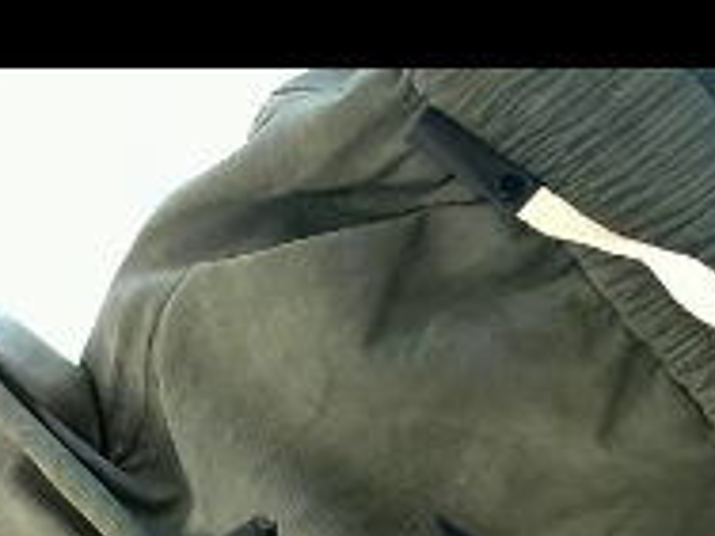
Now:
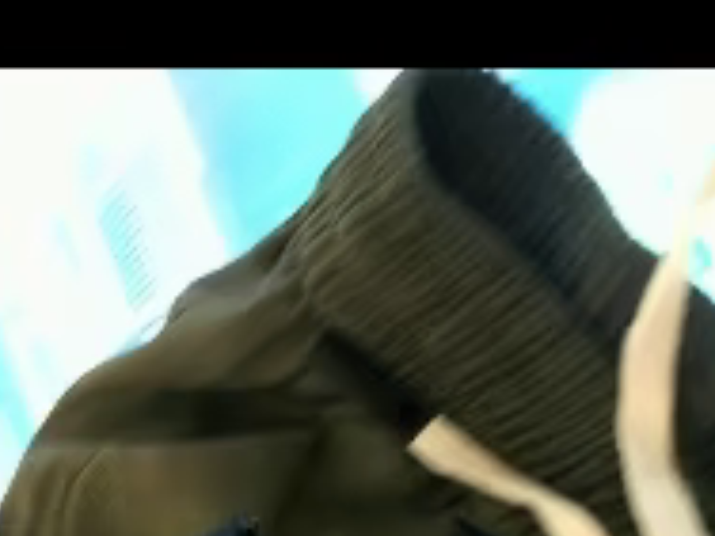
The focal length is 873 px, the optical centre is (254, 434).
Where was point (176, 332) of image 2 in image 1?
[262, 141]
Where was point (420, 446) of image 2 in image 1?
[527, 217]
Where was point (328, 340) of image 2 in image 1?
[430, 119]
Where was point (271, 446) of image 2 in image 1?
[370, 239]
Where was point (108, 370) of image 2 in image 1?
[191, 190]
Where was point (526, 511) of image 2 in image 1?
[637, 272]
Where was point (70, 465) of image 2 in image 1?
[157, 292]
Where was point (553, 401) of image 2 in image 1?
[667, 156]
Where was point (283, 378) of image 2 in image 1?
[379, 169]
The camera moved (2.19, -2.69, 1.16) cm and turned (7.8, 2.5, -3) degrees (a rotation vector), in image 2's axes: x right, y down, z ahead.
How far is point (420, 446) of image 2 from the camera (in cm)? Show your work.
Match in image 1: (527, 217)
Lens distortion: small
Without the rotation = (527, 217) rotated by (-7.8, -2.5, 3) degrees = (488, 355)
Parallax in y = 355 - 446 = -91 px
Pixels from centre = 355 - 434 = -79 px
Depth = (focal length * move down - pixels from centre * move ahead) / parallax = (873 * (-2.69) - (-79) * 1.16) / (-91) = (-2348.37 - (-91.64)) / (-91) = -2256.73 / (-91) = 24.8 cm
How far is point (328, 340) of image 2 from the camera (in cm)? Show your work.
Match in image 1: (430, 119)
Lens distortion: small
Without the rotation = (430, 119) rotated by (-7.8, -2.5, 3) degrees = (397, 258)
Parallax in y = 258 - 340 = -82 px
Pixels from centre = 258 - 434 = -176 px
Depth = (focal length * move down - pixels from centre * move ahead) / parallax = (873 * (-2.69) - (-176) * 1.16) / (-82) = (-2348.37 - (-204.16)) / (-82) = -2144.21 / (-82) = 26.1 cm
